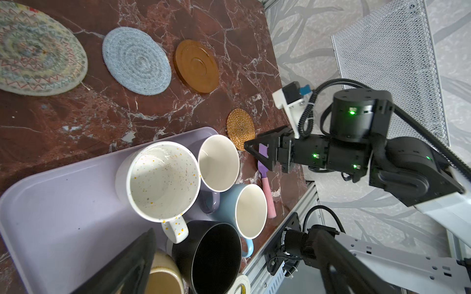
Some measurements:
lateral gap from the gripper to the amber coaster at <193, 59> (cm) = left: 8
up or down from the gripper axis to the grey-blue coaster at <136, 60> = up
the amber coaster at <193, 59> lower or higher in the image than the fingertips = higher
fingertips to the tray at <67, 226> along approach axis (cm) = 8
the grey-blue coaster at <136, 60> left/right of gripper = left
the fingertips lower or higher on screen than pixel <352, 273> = higher
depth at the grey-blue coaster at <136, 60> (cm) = 28
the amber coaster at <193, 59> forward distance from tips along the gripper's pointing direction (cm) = 34
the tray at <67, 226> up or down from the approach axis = down
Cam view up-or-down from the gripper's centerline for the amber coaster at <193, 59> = up
